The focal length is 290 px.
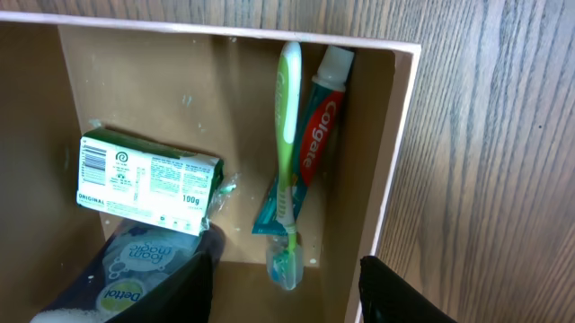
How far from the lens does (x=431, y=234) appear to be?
24.1 cm

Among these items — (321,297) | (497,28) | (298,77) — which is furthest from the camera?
(321,297)

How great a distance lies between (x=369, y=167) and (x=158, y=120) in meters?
0.16

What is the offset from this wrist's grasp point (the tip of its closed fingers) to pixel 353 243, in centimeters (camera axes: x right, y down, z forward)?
(3.2, 0.6, 4.7)

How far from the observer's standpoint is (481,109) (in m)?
0.20

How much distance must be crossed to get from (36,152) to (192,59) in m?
0.10

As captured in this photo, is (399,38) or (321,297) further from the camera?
(321,297)

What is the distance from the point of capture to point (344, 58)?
0.17 metres

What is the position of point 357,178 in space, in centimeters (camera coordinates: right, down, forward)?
(3.3, 0.8, 14.2)

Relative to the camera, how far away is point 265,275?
0.24 meters

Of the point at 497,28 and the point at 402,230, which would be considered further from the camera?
the point at 402,230

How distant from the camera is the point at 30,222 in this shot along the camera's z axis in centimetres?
16.1

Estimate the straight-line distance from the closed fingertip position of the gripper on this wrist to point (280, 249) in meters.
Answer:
0.14

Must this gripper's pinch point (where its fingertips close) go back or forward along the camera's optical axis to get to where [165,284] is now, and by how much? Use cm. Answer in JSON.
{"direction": "back", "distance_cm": 2.5}

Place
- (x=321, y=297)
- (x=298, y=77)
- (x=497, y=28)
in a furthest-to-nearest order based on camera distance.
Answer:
(x=321, y=297) → (x=497, y=28) → (x=298, y=77)

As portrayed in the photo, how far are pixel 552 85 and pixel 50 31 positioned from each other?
319mm

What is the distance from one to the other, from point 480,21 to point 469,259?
191 mm

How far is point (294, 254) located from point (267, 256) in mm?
35

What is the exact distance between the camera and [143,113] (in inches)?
8.16

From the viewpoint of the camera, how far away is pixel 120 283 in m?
0.17

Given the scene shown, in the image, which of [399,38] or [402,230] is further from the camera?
[402,230]

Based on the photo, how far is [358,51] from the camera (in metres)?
0.16

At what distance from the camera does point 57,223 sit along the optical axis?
0.18 metres

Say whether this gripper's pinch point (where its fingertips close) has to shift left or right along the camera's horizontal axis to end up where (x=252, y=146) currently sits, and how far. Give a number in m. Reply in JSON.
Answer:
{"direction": "left", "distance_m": 0.026}

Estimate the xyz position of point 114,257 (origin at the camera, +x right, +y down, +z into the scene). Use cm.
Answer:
(-11.2, 6.1, 18.6)

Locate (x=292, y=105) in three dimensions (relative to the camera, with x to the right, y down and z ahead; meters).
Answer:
(0.002, -0.026, 0.135)

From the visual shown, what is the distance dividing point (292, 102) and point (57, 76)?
156mm
